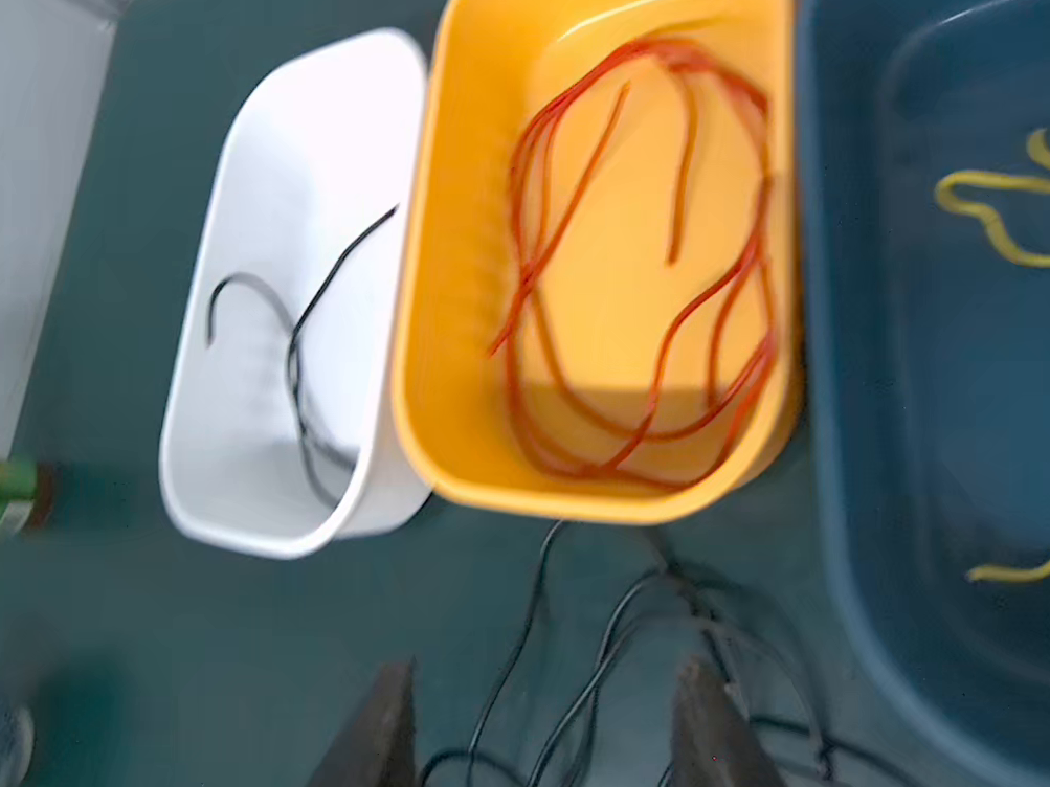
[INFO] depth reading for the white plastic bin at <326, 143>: 45.3 cm.
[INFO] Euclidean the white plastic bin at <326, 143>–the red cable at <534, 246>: 18.3 cm.
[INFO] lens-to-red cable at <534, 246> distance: 35.0 cm.
